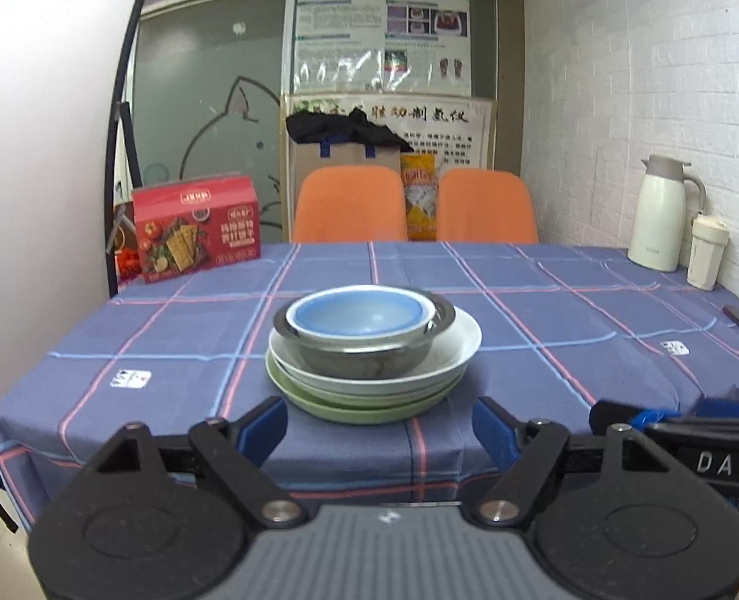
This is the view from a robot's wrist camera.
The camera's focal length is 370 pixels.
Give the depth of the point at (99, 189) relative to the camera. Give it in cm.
approx. 63.1 cm
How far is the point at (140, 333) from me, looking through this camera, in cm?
approx. 38.9 cm
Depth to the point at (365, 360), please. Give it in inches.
approx. 9.4 in
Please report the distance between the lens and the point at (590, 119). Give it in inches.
approx. 38.0 in
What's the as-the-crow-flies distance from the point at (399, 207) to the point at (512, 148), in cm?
approx. 80.5 cm
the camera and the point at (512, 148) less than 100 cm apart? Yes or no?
no
